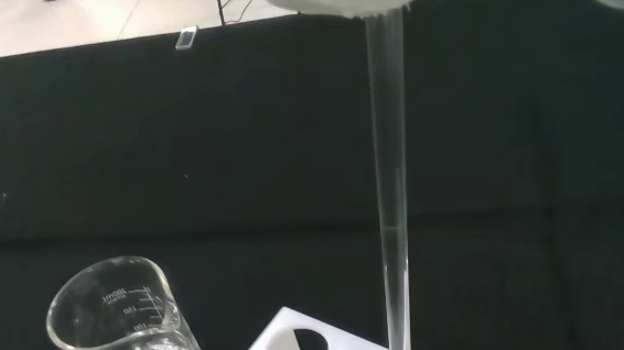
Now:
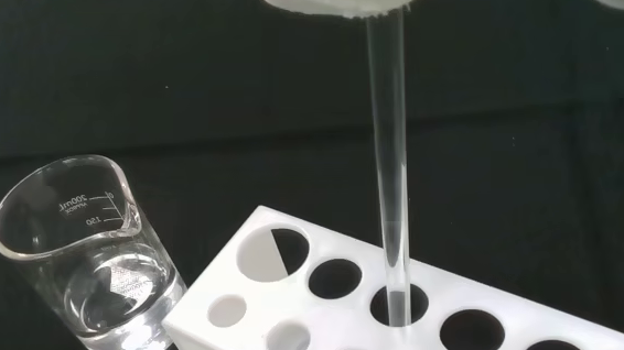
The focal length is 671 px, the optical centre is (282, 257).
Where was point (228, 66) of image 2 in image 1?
[242, 158]
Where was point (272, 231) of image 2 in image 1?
[294, 331]
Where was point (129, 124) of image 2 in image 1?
[152, 210]
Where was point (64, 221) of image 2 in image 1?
[105, 312]
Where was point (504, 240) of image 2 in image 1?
[493, 331]
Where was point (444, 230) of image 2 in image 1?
[440, 320]
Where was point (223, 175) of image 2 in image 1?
[239, 262]
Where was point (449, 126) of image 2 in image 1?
[442, 223]
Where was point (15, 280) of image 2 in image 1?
out of view
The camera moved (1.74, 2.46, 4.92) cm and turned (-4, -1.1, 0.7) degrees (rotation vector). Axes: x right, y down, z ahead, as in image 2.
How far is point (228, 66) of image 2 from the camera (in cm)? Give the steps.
Match in image 1: (242, 158)
Lens distortion: small
Without the rotation = (242, 158) rotated by (4, 1.1, -0.7) degrees = (253, 110)
Disparity in y = 110 - 66 = 44 px
Pixels from centre = 110 - 257 = -147 px
Depth = (focal length × move down - pixels from centre × move ahead) / disparity = (671 × 2.46 - (-147) × 4.92) / 44 = (1650.66 - (-723.24)) / 44 = 2373.9 / 44 = 54.0 cm
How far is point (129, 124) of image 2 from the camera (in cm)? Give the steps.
Match in image 1: (152, 210)
Lens distortion: small
Without the rotation = (152, 210) rotated by (4, 1.1, -0.7) degrees = (164, 164)
Disparity in y = 164 - 124 = 40 px
Pixels from centre = 164 - 257 = -93 px
Depth = (focal length × move down - pixels from centre × move ahead) / disparity = (671 × 2.46 - (-93) × 4.92) / 40 = (1650.66 - (-457.56)) / 40 = 2108.22 / 40 = 52.7 cm
